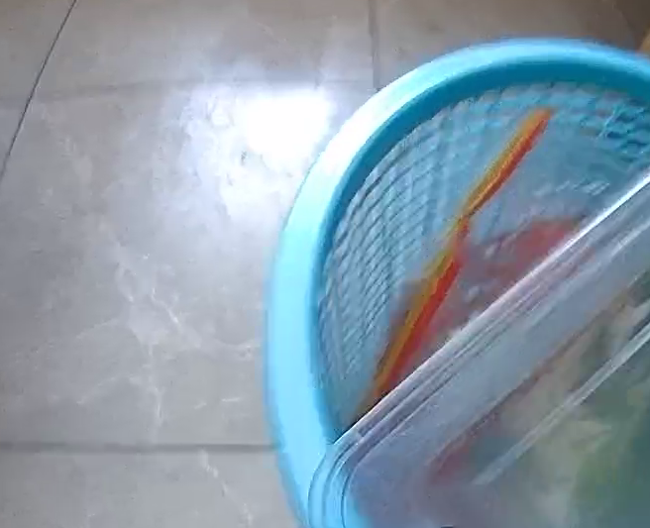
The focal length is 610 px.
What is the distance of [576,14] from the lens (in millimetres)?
607

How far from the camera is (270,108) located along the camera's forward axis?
48.8 centimetres

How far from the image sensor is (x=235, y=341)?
1.253 feet

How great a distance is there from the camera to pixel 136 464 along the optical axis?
13.25 inches

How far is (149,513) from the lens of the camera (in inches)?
12.68

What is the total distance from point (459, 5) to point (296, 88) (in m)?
0.217

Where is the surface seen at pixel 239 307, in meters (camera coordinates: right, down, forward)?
(-0.056, 0.027, 0.394)

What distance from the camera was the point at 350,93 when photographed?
50.2cm

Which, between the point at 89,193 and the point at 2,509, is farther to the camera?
the point at 89,193

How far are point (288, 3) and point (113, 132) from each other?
0.220 m

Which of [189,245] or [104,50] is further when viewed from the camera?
[104,50]

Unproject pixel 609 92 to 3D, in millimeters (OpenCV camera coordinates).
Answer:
(100, -67, 199)

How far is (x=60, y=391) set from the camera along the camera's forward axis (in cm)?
35.7

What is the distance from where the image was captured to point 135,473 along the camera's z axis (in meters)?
0.334

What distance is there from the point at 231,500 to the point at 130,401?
0.089 meters

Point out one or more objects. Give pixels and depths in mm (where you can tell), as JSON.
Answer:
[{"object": "tiled floor", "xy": [97, 311], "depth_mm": 387}, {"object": "basket", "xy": [345, 222]}]

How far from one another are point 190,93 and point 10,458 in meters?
0.315

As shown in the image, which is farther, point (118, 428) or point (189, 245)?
point (189, 245)
